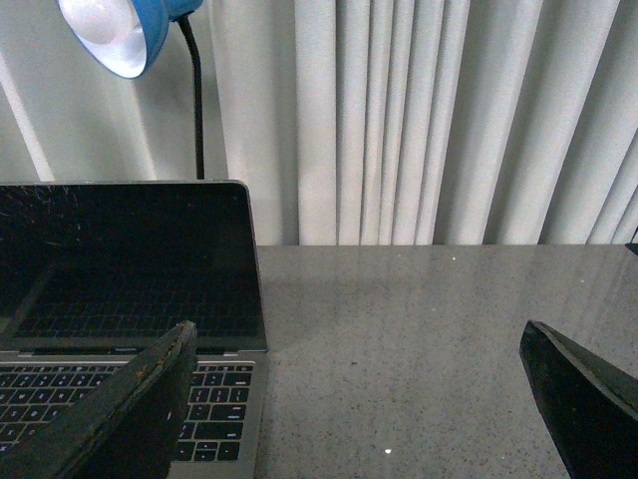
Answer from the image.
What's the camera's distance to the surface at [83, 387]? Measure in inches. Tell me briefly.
It's roughly 15.2 inches from the lens.
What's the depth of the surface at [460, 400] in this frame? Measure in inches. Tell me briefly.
I'd say 15.0 inches.
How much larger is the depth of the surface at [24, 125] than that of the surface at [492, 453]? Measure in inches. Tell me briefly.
The surface at [24, 125] is farther by 7.1 inches.
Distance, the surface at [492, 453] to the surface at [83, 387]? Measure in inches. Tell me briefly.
That's roughly 15.2 inches.
